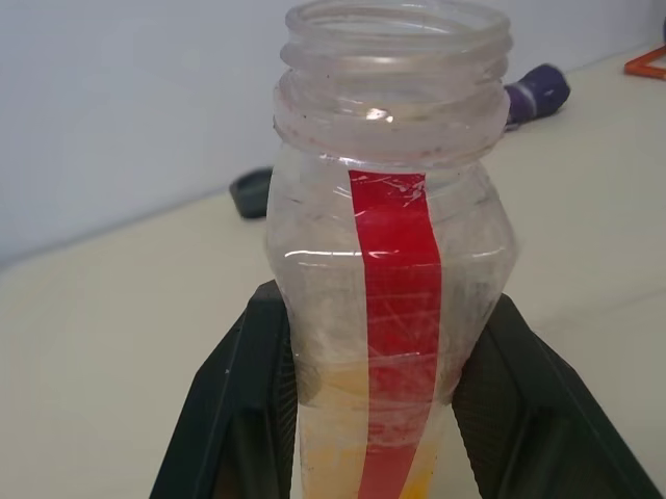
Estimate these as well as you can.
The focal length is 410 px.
(1) What depth would a depth sensor at the camera report for the bottle located at (390, 281), in inches?
Solution: 2.5
(2) How much distance separates the camera from the spot at (444, 269), in inches?
Solution: 2.4
(3) Estimate the camera's range to the spot at (418, 297). Report lengths in inches.
Solution: 2.5
(4) Which is farther from the spot the photo was taken from, the spot at (383, 436) or the spot at (528, 78)?
Solution: spot at (528, 78)
(5) Along the viewing direction, how far away is the spot at (380, 483), in inches?
Solution: 3.3
